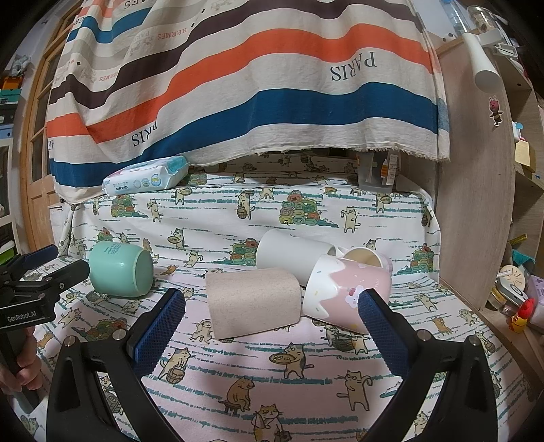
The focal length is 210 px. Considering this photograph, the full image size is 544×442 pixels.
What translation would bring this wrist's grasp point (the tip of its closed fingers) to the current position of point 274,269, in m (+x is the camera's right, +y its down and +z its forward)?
(0.002, 0.013, 0.129)

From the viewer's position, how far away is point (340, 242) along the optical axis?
0.390 meters

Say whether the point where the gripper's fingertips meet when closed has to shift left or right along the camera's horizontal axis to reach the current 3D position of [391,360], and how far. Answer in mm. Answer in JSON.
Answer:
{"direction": "right", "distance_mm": 48}

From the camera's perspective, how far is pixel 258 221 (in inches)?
15.31

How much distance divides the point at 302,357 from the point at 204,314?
5.64 inches

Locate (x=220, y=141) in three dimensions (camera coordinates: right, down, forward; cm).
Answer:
(-10.8, -18.4, 39.8)

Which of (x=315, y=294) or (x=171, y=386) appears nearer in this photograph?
(x=171, y=386)

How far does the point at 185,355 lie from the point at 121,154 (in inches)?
21.17

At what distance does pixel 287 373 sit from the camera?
17.1cm

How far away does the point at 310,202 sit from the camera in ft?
1.231

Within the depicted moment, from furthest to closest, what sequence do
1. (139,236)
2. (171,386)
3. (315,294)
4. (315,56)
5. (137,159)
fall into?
1. (137,159)
2. (139,236)
3. (315,56)
4. (315,294)
5. (171,386)

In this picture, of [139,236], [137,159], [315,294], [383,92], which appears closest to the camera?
[315,294]

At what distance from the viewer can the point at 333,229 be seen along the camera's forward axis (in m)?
0.386

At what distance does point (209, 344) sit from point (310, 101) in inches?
15.81

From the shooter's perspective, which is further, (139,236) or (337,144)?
(139,236)

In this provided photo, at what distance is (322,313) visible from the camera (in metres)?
0.218

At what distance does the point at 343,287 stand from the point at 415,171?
38.1 cm

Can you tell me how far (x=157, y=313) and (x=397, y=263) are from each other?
1.463 feet

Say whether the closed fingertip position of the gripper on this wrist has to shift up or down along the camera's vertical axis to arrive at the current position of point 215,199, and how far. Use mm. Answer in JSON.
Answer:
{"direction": "up", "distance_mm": 93}

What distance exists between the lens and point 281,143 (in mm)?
324

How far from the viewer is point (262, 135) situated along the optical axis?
0.322m

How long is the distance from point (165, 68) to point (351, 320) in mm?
653

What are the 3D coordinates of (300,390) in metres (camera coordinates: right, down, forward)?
(0.026, 0.149, 0.149)

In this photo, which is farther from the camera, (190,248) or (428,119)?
(190,248)

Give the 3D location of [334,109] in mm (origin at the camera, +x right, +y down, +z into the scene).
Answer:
(120, -232, 346)

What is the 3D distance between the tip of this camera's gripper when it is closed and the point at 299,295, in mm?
108

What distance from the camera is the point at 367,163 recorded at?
13.85 inches
